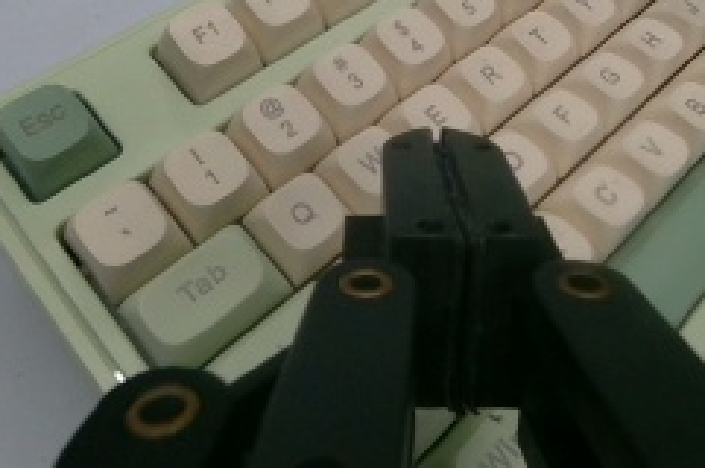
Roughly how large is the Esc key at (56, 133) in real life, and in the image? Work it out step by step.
Physical size ≈ 2.0 cm
Endpoints: (6, 167), (92, 110)
Size in the image = sqrt((92 - 6)^2 + (167 - 110)^2) = 103 px
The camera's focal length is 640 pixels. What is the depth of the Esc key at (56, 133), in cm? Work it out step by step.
Distance from the camera = focal length * physical size / size in the image = 640 * 2.0 / 103 = 12.4 cm
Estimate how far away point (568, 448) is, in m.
0.064
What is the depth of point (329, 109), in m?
0.139
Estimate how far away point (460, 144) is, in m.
0.090
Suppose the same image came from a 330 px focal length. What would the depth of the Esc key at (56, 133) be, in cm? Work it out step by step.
Distance from the camera = focal length * physical size / size in the image = 330 * 2.0 / 103 = 6.4 cm
